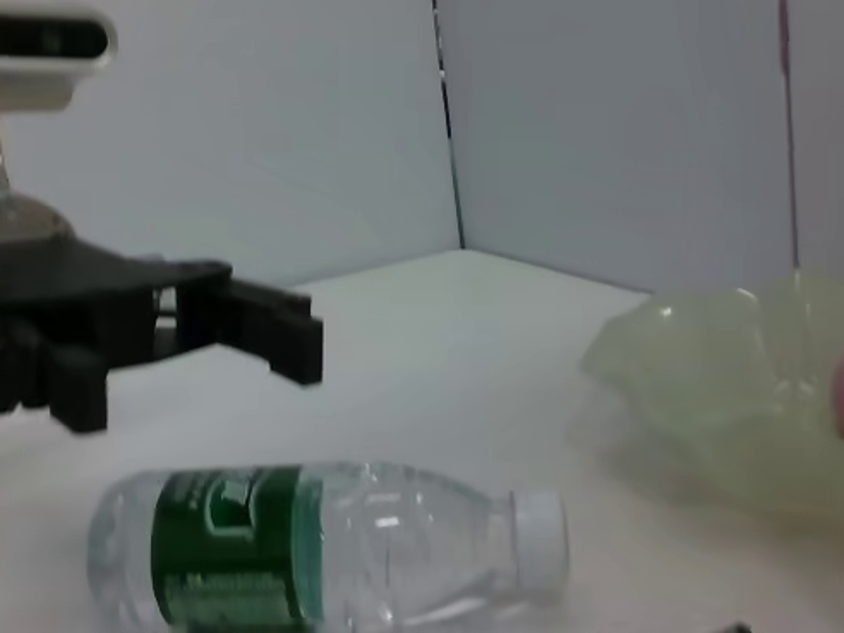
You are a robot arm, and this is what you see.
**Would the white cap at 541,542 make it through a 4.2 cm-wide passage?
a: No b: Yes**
b: Yes

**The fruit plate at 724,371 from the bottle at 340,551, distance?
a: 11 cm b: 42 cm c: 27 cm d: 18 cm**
c: 27 cm

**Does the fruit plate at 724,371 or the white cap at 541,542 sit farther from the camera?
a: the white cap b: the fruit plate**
b: the fruit plate

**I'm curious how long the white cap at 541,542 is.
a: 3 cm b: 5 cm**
a: 3 cm

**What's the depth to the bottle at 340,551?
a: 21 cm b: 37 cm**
b: 37 cm

